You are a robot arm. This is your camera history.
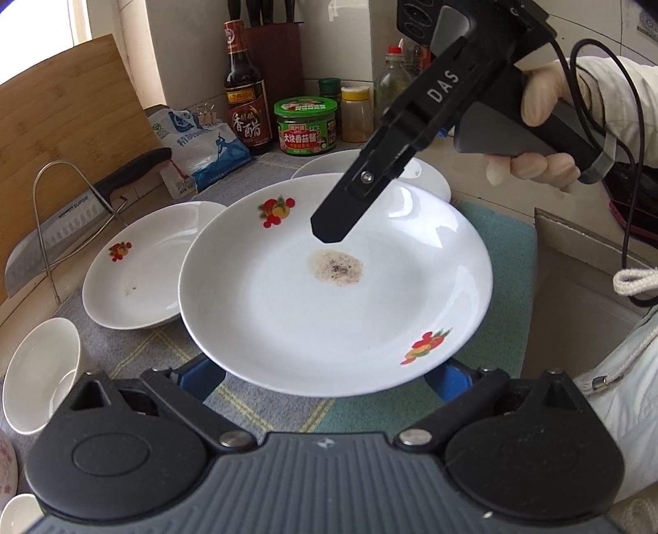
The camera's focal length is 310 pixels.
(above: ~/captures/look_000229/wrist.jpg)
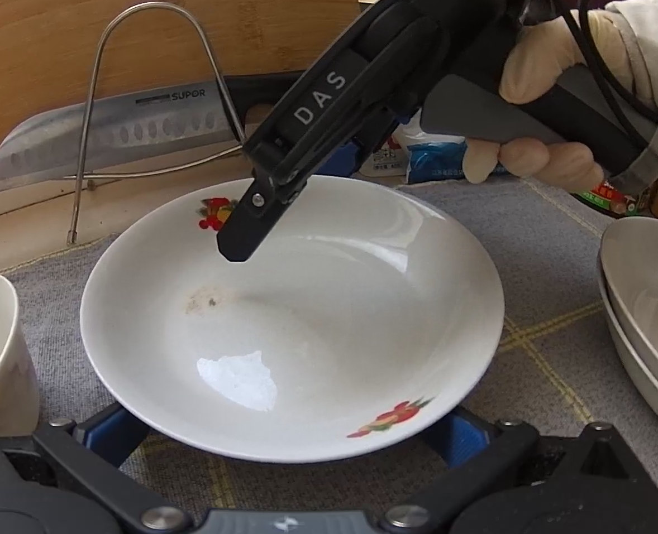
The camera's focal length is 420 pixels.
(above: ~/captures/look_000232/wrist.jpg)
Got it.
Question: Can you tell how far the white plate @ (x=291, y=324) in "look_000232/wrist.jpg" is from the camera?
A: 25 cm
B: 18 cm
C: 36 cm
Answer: B

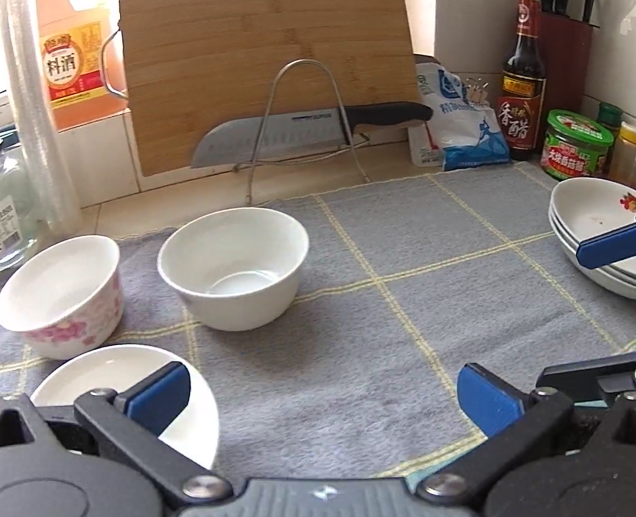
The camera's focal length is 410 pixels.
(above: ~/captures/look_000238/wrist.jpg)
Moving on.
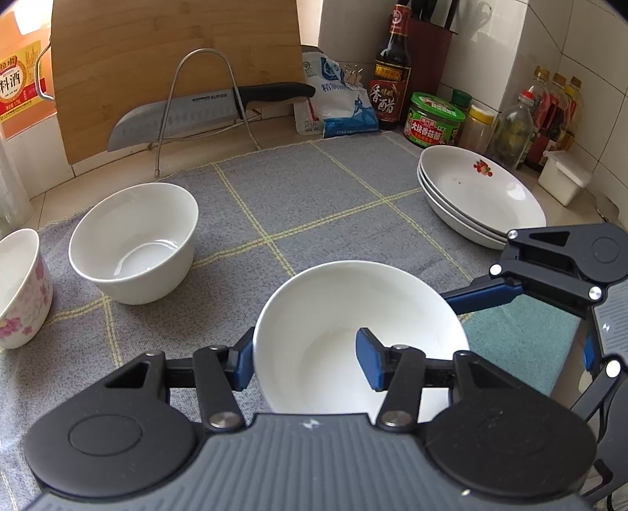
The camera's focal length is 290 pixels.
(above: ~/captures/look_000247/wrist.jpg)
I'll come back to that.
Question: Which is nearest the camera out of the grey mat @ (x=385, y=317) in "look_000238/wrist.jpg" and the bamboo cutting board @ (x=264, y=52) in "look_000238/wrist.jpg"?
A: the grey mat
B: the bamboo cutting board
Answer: A

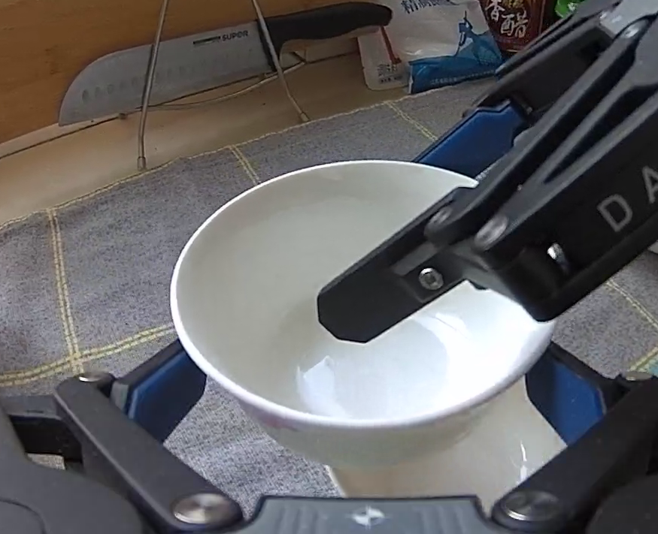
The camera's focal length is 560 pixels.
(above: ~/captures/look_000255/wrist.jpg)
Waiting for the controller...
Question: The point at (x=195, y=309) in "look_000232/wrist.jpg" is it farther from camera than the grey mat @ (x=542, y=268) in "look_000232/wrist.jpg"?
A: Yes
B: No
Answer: B

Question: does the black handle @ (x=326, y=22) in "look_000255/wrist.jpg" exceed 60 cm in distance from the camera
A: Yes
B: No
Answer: B

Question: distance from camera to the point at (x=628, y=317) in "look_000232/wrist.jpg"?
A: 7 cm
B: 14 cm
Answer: B

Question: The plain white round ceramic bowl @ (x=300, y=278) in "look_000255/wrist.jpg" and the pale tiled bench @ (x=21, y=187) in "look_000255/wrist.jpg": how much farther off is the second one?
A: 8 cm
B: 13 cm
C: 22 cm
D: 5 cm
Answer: C

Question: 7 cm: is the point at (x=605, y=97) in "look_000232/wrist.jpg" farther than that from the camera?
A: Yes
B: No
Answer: A

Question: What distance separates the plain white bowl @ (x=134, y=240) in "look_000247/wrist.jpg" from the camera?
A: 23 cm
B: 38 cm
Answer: A

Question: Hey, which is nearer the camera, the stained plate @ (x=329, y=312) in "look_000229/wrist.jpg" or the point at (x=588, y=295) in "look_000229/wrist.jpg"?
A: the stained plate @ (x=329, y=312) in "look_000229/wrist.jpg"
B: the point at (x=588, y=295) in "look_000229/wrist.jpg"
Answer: A

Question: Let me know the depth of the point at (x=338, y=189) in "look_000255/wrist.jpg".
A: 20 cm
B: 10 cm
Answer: A

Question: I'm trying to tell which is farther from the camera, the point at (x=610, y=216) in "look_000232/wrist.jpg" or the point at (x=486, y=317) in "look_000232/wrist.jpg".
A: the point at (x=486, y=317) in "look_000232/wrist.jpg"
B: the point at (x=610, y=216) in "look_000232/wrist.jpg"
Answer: B

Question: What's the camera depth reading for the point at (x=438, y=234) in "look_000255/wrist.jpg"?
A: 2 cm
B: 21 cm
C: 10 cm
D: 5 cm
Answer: C

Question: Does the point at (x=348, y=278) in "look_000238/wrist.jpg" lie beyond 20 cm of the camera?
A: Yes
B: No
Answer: A

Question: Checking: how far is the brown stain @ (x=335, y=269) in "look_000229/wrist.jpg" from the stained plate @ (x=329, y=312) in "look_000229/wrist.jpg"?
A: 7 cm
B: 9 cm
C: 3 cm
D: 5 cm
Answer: C

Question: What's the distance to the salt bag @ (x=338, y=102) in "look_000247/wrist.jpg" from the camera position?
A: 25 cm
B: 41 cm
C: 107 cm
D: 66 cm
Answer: B

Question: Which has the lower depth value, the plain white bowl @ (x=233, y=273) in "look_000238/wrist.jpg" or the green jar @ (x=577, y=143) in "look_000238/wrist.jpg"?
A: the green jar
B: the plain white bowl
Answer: B

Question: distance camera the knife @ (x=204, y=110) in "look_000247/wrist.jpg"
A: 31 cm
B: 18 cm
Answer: A

